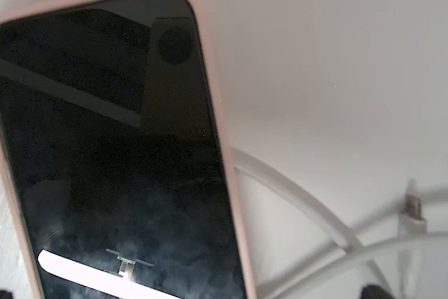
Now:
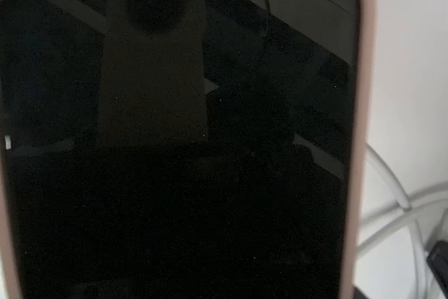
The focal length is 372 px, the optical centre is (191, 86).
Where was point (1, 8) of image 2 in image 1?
moved
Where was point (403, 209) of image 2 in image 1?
[343, 248]
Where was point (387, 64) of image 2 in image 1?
[273, 51]
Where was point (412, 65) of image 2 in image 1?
[312, 48]
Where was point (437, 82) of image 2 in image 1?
[356, 65]
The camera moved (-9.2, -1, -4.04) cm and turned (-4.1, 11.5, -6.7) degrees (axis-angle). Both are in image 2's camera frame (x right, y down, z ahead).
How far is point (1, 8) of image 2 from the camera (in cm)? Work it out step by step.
In image 1: it moved, so can't triangulate
Estimated depth ≈ 6.5 cm
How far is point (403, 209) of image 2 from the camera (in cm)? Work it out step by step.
In image 1: (343, 248)
Lens distortion: small, but non-square pixels can throw off triangulation
Estimated depth ≈ 20.2 cm
